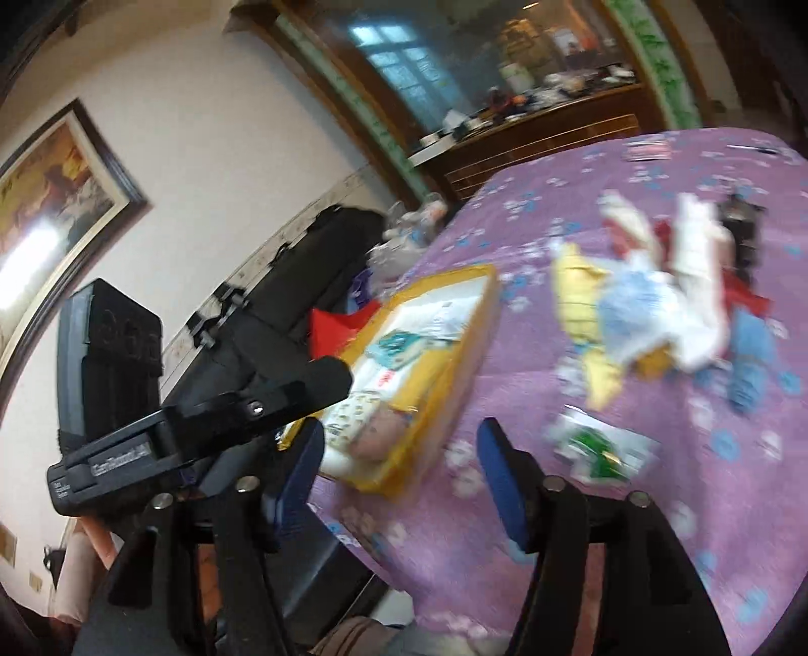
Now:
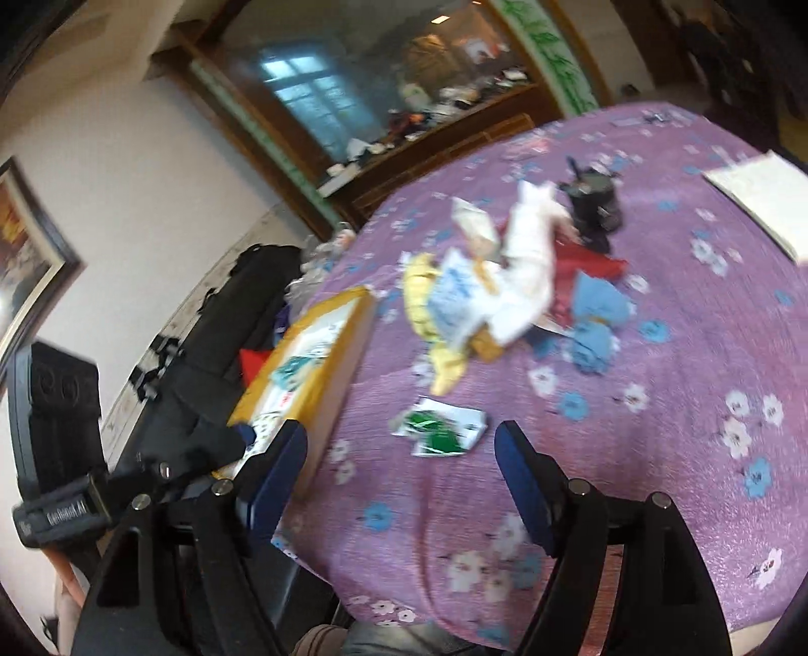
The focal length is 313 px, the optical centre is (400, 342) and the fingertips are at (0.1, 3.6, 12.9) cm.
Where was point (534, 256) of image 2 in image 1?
[707, 278]
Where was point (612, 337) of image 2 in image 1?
[765, 381]
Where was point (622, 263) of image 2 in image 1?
[771, 304]
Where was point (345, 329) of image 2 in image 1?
[477, 312]
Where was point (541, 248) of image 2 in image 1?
[711, 271]
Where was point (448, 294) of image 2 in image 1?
[629, 301]
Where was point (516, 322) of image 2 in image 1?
[700, 348]
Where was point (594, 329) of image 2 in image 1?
[757, 371]
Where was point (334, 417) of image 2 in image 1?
[454, 411]
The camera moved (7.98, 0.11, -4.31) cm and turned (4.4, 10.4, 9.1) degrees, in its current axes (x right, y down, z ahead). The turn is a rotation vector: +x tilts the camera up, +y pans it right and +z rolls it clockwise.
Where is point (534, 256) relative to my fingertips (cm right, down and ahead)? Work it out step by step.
Match in image 1: (707, 278)
Lens distortion: too large to triangulate
Depth ≈ 22.1 cm
Right of the camera ≈ 10.5 cm
Down from the camera ≈ -6.7 cm
From the fingertips = (right, down, depth) − fingertips = (10.5, -6.7, 22.1) − (0.1, 3.6, 12.9) = (10.4, -10.3, 9.2) cm
Between the fingers? no
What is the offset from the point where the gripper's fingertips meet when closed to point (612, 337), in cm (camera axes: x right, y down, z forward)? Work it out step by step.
Match in image 1: (765, 381)
Lens distortion: too large to triangulate
Depth ≈ 19.3 cm
Right of the camera ≈ 15.7 cm
Down from the camera ≈ -0.4 cm
From the fingertips = (right, down, depth) − fingertips = (15.7, -0.4, 19.3) − (0.1, 3.6, 12.9) = (15.6, -4.0, 6.4) cm
Between the fingers? no
